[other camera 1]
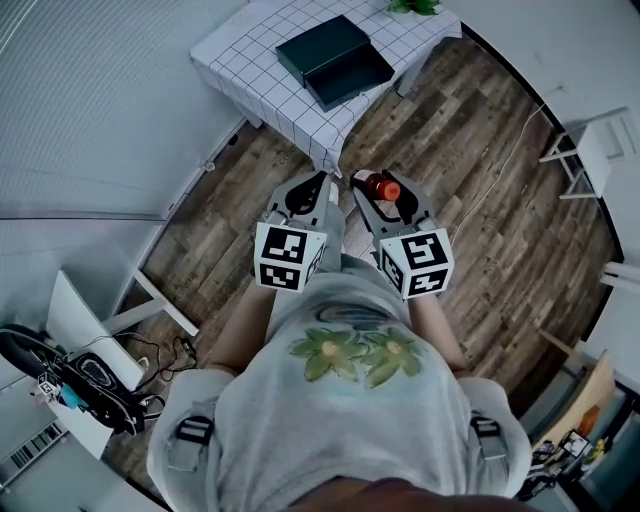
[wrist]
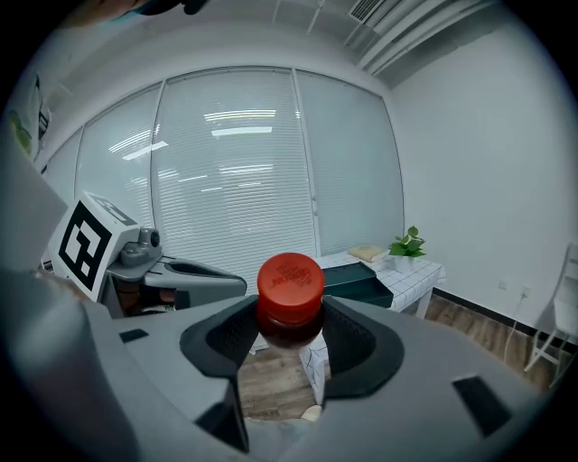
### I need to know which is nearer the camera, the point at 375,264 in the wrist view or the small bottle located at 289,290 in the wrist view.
small bottle located at 289,290 in the wrist view

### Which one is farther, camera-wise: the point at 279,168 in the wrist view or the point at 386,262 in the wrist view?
point at 279,168 in the wrist view

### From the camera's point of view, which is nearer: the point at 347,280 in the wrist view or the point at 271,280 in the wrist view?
point at 271,280 in the wrist view

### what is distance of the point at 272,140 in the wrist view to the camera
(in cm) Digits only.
84.9

